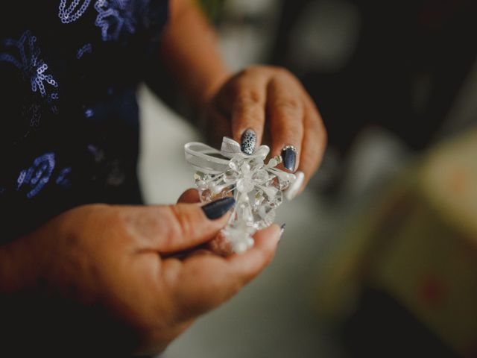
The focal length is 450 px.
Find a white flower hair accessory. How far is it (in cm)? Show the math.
Pixel: (241, 186)
Opposite edges: (199, 142), (267, 226)
Apparent size = sqrt((267 - 199)^2 + (226 - 142)^2) = 108 px
True size ≈ 6.0 cm
Depth = focal length * true size / apparent size = 450 * 6.0 / 108 = 25.0 cm
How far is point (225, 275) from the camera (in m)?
0.217
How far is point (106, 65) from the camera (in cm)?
26.1
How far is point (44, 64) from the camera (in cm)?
22.1
